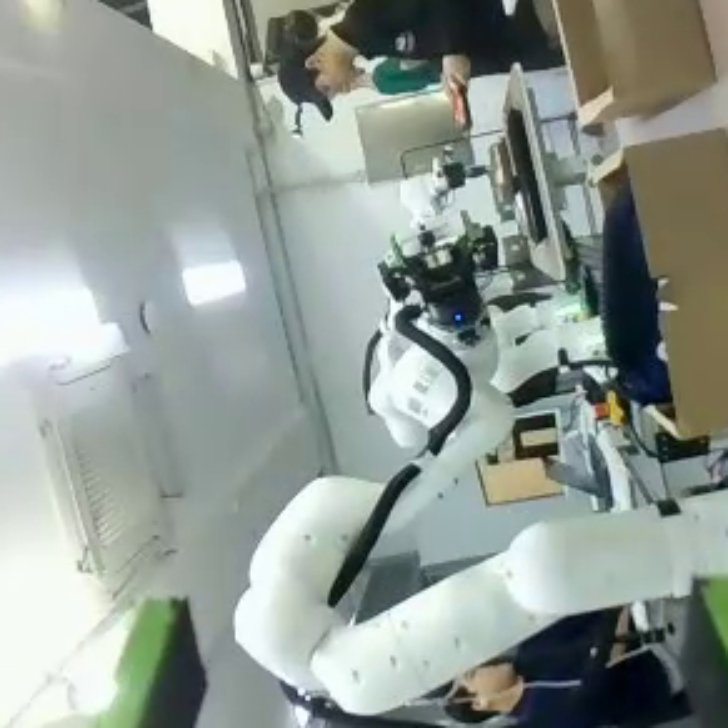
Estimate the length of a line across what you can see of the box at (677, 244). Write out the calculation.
Real span ≈ 23.5 cm
Endpoints: (656, 143), (716, 432)
Apparent span = √((716 - 656)² + (432 - 143)²) = 295 px
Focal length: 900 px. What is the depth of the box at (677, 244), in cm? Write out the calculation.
Distance from the camera = focal length × real span / apparent span = 900 × 23.5 / 295 = 71.7 cm
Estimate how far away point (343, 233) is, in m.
6.106
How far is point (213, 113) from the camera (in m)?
5.390
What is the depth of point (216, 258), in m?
4.861
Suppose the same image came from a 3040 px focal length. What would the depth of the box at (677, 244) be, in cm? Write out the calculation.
Distance from the camera = focal length × real span / apparent span = 3040 × 23.5 / 295 = 242.2 cm
